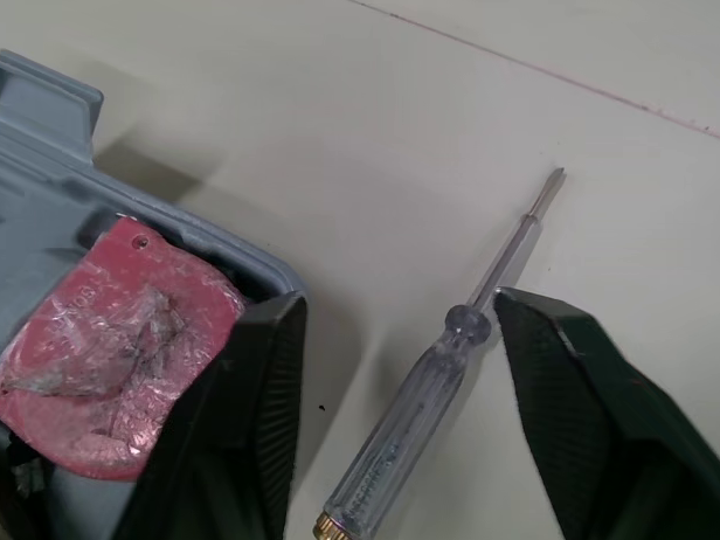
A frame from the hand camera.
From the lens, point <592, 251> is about 14 cm away.
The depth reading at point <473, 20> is 18 cm.
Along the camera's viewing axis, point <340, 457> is 12 cm out.
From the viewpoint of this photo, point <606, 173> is 15 cm away.
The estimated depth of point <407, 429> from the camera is 12 cm.
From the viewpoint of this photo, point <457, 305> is 13 cm away.
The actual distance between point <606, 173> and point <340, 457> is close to 12 cm.
